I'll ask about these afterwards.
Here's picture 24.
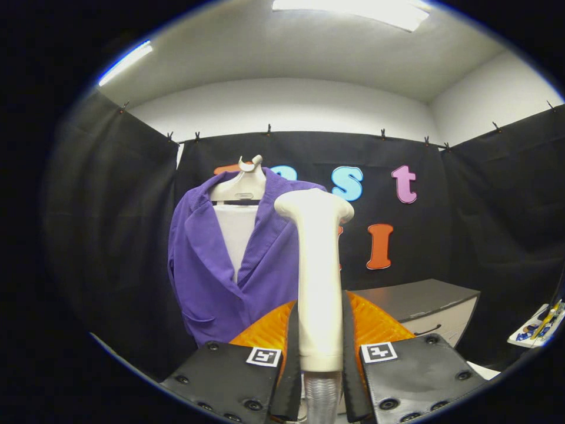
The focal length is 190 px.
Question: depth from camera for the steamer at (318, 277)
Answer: ~4.6 in

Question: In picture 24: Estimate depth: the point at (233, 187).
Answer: ~19.8 in

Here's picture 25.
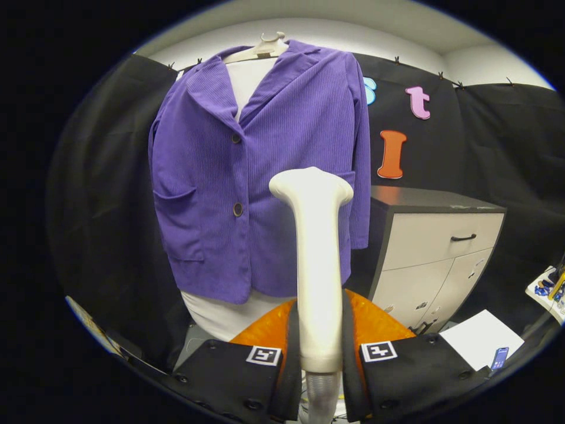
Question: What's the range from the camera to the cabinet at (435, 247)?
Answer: ~13.8 in

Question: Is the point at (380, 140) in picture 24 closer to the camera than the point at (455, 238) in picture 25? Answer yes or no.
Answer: no

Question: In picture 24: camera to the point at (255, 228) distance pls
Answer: ~17.0 in

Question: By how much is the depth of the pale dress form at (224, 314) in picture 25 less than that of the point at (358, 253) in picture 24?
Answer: 26.1 in

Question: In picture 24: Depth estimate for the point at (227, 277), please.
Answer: ~15.5 in

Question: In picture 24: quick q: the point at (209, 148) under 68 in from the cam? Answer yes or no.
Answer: yes

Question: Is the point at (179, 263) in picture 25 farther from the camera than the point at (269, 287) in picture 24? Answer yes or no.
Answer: no

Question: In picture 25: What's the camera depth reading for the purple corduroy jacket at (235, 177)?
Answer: ~11.5 in

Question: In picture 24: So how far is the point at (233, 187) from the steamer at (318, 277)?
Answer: ~17.1 in

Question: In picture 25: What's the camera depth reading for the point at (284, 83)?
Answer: ~10.6 in

